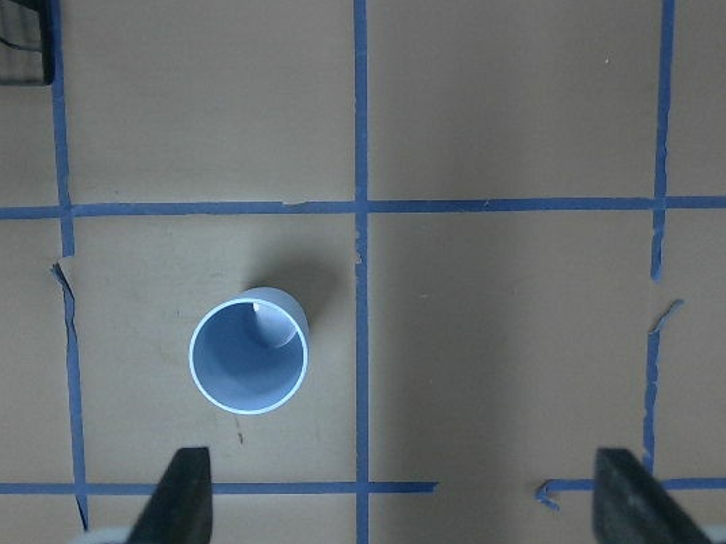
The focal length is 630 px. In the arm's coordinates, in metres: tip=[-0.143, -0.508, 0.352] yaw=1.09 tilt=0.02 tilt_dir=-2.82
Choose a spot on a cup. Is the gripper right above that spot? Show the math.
Cup: at (251, 343)
Where the gripper would land: (369, 266)
Offset right in the picture ≈ -0.098 m
Offset up in the picture ≈ -0.063 m
Picture right, in the arm's axes = (cos(yaw), sin(yaw)) = (cos(1.09), sin(1.09)) = (0.462, 0.887)
Picture up, in the arm's axes = (-sin(yaw), cos(yaw)) = (-0.887, 0.462)
Move = offset right × picture right + offset up × picture up = -0.098 × (0.462, 0.887) + (-0.063) × (-0.887, 0.462) = (0.011, -0.116) m
Goal = tip + move = (-0.143, -0.508) + (0.011, -0.116) = (-0.132, -0.624) m
Length of the move = √(0.011² + (-0.116)²) = 0.117 m
Lined up (within 0.02 m)? 0.117 ≥ 0.02, so no
